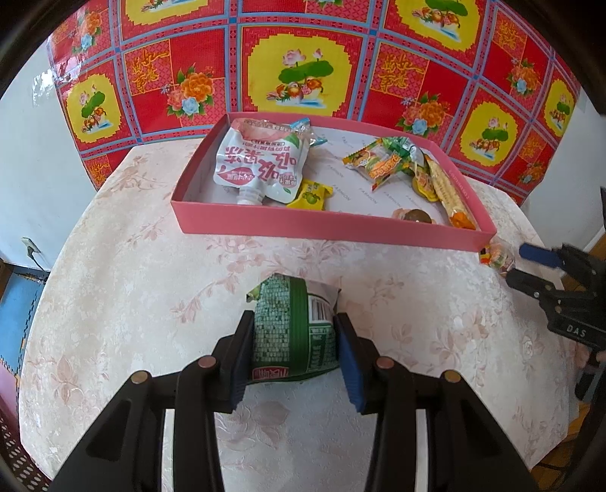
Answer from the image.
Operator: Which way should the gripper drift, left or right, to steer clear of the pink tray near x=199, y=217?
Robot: Right
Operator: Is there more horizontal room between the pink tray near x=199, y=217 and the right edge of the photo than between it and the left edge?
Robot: Yes
